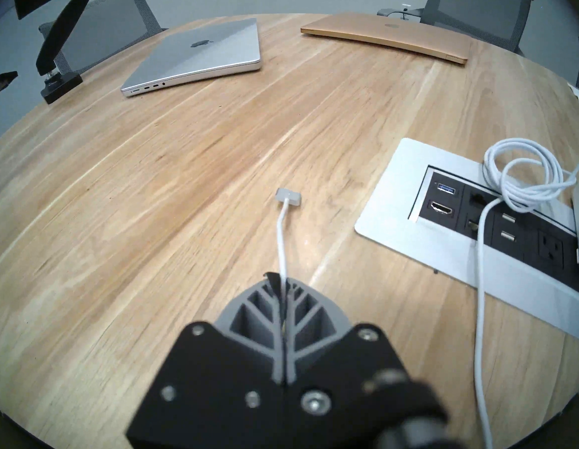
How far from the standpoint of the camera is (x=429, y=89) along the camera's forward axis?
27.7 centimetres

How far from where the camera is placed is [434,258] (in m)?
0.150

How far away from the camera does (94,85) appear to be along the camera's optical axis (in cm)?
40.9

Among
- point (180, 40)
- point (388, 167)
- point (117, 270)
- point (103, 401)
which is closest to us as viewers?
point (103, 401)

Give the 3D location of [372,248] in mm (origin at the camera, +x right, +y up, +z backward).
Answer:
(55, -16, -158)

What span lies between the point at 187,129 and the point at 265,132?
0.091m

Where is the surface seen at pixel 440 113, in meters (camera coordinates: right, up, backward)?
(0.167, 0.121, -0.245)

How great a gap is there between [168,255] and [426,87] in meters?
0.344

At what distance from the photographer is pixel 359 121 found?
0.793ft

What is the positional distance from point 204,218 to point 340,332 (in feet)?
0.450

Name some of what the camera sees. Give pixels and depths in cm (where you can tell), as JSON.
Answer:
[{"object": "outlet box", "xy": [391, 213], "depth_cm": 17.2}, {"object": "thin white charging cable", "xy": [280, 237]}]

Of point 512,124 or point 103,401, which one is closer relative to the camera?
point 103,401

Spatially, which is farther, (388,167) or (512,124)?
(512,124)

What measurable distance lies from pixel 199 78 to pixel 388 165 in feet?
0.974

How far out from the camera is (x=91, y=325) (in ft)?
0.449

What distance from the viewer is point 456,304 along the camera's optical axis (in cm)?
13.3

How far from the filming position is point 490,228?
0.158m

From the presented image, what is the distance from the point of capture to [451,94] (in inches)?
10.61
